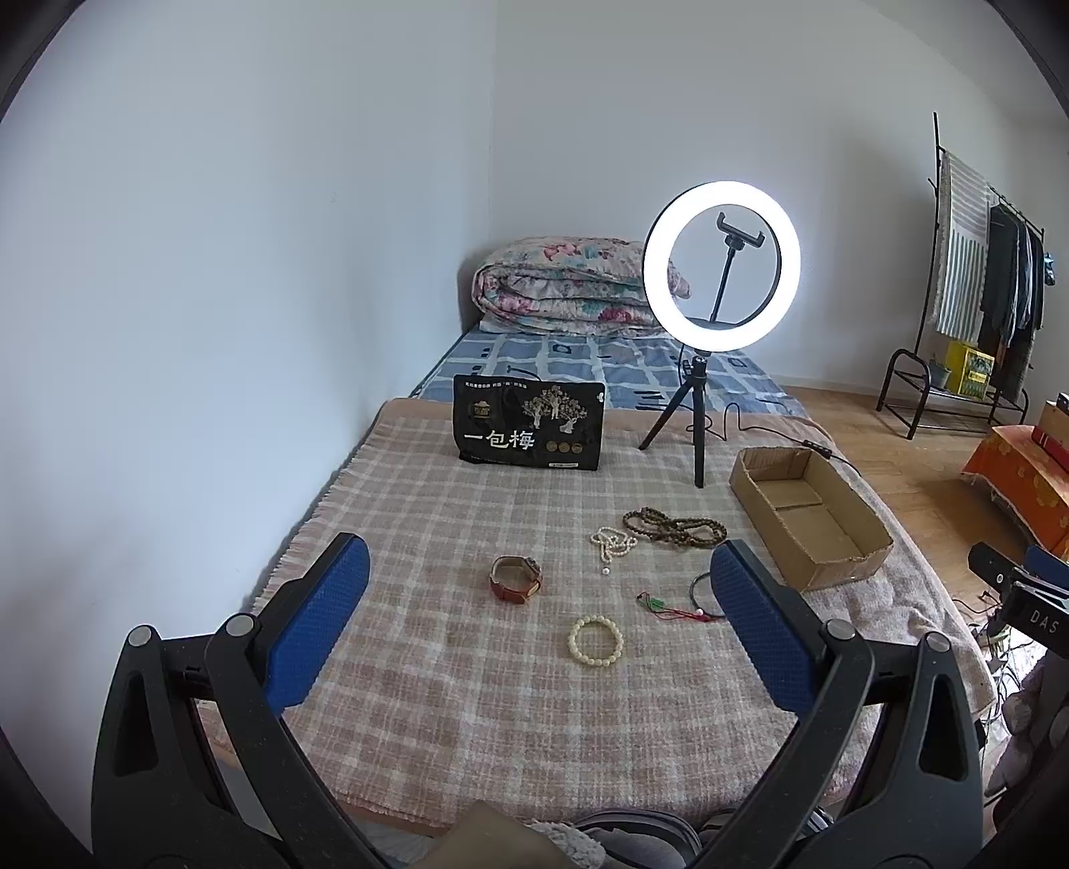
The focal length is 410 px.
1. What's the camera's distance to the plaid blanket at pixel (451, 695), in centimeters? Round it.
Around 32 centimeters
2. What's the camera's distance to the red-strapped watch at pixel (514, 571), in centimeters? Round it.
Around 47 centimeters
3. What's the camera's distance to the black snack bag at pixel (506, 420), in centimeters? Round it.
Around 64 centimeters
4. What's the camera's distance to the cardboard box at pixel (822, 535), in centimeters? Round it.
Around 49 centimeters
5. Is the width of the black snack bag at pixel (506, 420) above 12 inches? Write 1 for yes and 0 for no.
0
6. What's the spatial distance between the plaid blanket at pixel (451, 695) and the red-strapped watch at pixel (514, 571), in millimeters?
Around 175 millimeters
